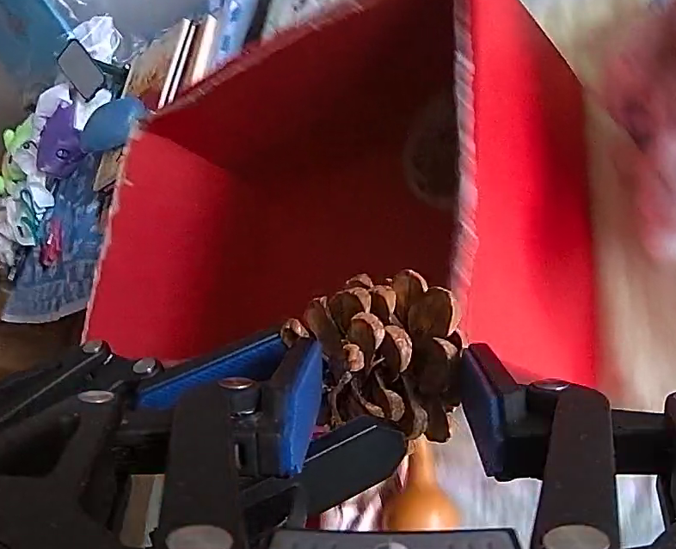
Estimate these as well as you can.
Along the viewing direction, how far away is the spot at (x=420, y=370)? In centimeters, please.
Approx. 13.0 cm
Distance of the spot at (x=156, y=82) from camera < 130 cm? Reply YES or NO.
YES
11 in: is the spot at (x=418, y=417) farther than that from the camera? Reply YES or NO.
NO
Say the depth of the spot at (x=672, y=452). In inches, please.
Approx. 3.0 in
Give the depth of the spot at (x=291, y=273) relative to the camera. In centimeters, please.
Approx. 43.0 cm
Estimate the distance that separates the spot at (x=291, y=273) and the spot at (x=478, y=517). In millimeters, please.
Approx. 208 mm
